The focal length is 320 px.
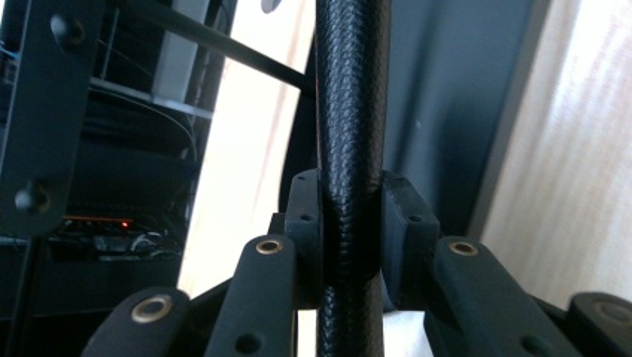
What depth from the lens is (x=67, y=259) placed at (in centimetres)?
132.4

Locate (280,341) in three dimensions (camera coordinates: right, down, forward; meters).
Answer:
(-0.005, 0.024, 0.048)

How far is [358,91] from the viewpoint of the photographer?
0.091m

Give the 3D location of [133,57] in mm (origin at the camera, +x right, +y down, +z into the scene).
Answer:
(-813, -542, 1429)

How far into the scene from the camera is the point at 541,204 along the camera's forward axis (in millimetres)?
167

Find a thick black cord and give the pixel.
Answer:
[351,112]

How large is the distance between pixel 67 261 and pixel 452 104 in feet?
5.315

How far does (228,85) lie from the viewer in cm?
41.8

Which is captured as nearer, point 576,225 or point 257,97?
point 576,225

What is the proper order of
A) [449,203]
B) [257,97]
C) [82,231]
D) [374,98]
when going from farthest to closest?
[82,231]
[257,97]
[449,203]
[374,98]

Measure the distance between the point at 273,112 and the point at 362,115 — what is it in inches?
10.36

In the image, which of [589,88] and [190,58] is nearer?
[589,88]

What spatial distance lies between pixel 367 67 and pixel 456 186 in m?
0.134

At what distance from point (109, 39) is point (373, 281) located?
5.489ft

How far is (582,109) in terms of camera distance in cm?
16.0

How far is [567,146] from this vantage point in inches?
6.39

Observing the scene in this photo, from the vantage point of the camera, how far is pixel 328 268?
3.70 inches

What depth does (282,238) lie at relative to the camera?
76mm
